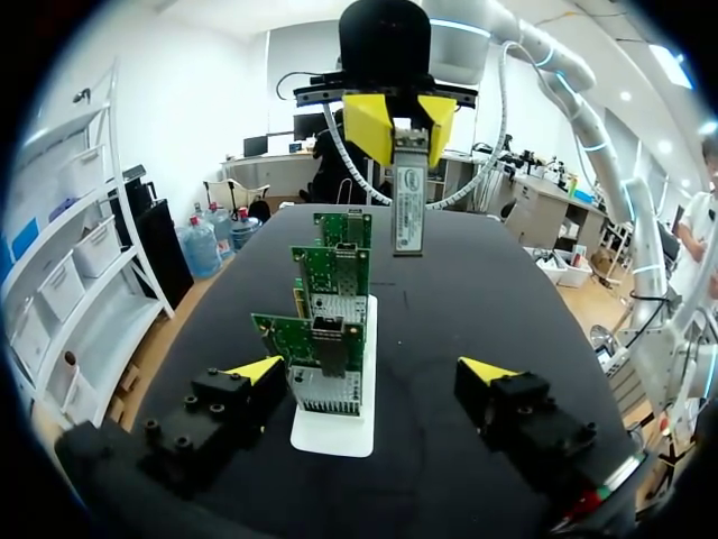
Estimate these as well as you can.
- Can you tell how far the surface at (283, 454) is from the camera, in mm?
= 169
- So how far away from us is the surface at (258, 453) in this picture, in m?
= 0.164
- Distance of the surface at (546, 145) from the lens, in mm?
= 2134
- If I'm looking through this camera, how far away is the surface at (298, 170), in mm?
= 2767
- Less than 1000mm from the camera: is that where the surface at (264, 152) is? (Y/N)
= N
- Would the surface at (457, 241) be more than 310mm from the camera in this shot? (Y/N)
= Y
